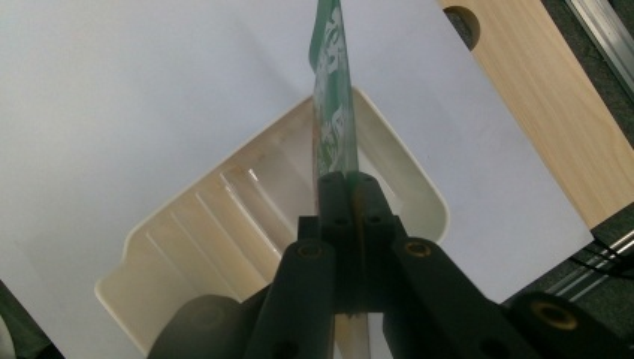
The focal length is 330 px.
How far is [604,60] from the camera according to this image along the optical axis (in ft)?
3.207

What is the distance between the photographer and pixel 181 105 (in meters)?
0.305

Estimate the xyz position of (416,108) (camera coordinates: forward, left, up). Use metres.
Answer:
(0.308, -0.095, 0.067)

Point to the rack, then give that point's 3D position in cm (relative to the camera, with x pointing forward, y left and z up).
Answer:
(247, 217), at (30.8, 6.5, -3.6)

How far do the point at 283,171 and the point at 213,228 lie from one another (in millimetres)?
83

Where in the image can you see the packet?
(334, 96)

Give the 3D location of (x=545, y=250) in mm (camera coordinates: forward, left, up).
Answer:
(320, -227, -71)

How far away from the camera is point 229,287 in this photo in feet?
1.005

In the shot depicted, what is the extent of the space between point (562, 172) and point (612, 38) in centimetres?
98.4

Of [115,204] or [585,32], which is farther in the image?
[585,32]

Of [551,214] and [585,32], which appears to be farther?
[585,32]

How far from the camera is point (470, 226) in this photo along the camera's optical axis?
0.318 metres

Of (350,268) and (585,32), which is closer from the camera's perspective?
(350,268)

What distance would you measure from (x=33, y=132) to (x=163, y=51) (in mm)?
148

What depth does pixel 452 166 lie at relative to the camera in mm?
313

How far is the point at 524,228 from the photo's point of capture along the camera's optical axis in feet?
1.046

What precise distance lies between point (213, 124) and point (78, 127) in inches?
5.08

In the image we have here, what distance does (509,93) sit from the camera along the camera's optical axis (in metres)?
0.329

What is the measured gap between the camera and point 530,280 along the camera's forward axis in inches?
12.68
